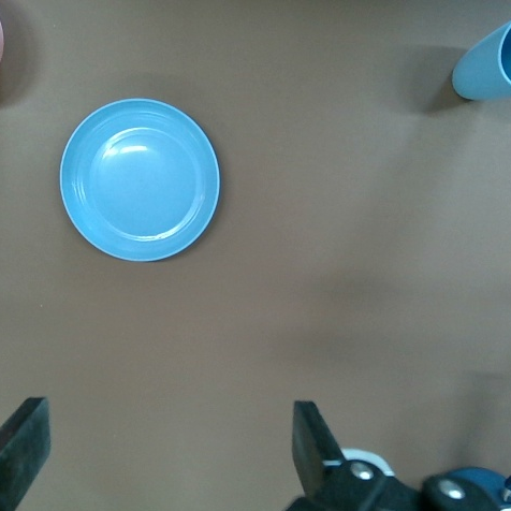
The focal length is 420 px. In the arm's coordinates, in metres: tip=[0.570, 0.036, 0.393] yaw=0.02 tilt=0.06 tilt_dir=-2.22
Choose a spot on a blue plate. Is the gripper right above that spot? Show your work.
Blue plate: at (141, 180)
Spot straight below the gripper: (202, 255)
Gap right in the image ≈ -0.077 m
Gap up in the image ≈ 0.100 m
Image right, in the arm's axes = (cos(yaw), sin(yaw)) = (cos(0.02), sin(0.02)) = (1.000, 0.020)
Image up, in the arm's axes = (-sin(yaw), cos(yaw)) = (-0.020, 1.000)
Move = gap right × image right + gap up × image up = -0.077 × (1.000, 0.020) + 0.100 × (-0.020, 1.000) = (-0.079, 0.098) m
Target = tip + move = (0.570, 0.036) + (-0.079, 0.098) = (0.491, 0.134) m
Distance to move = √((-0.079)² + 0.098²) = 0.126 m
Lined up (within 0.02 m)? 0.126 ≥ 0.02, so no
